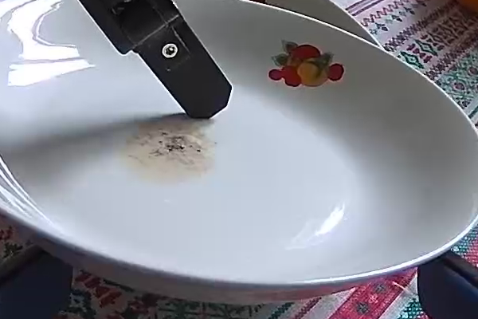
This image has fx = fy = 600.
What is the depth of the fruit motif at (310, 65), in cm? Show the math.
Actual size ≈ 2.3 cm
Endpoints: (275, 62), (343, 69)
Size in pixels = √((343 - 275)² + (69 - 62)²) = 68 px
Distance from the camera = focal length · actual size / size in pixels = 600 · 2.3 / 68 = 20.3 cm
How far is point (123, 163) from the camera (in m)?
0.159
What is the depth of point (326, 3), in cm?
27.9
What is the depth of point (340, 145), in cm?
17.8
